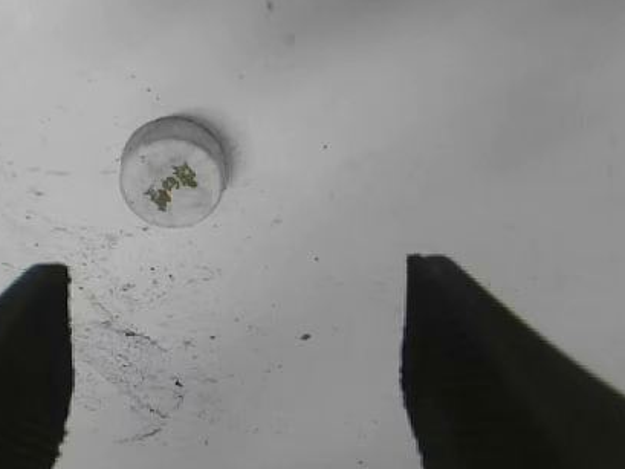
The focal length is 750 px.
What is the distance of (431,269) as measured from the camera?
0.377 ft

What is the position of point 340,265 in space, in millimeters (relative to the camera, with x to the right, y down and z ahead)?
(8, 9, 234)

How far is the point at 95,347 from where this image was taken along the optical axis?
243 millimetres

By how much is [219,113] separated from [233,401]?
0.106 meters

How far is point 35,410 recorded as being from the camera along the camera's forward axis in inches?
3.95

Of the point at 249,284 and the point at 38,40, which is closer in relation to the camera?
the point at 38,40

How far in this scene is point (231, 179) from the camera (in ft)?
0.705

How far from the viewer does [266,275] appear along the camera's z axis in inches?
9.19

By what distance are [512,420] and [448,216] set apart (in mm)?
146

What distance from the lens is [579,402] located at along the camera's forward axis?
0.273 ft

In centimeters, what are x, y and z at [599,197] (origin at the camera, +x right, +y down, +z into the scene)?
(8.3, -1.1, 22.8)

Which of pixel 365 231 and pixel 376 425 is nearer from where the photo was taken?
pixel 365 231

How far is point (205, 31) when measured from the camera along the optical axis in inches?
7.49

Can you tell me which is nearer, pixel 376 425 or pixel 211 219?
pixel 211 219

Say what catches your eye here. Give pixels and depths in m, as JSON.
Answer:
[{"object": "cap", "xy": [174, 168], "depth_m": 0.198}]

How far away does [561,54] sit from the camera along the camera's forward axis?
0.664 feet

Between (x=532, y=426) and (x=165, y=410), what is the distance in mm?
199
